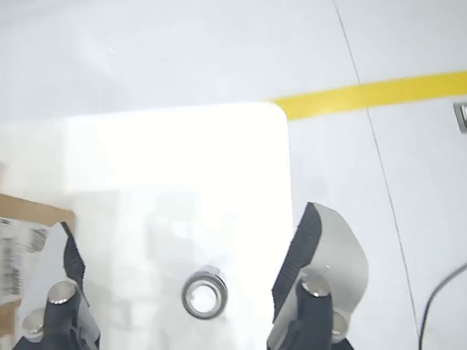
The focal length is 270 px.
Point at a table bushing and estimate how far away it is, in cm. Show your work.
Location: (206, 298)
Opposite edges: (193, 274), (215, 317)
Apparent span = √((215 − 193)² + (317 − 274)²) = 48 px
True span ≈ 4.1 cm
Distance = focal length × true span ÷ apparent span = 270 × 4.1 ÷ 48 = 23.1 cm
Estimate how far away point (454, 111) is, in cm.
80.8
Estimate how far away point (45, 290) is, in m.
0.09
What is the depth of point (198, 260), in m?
0.34
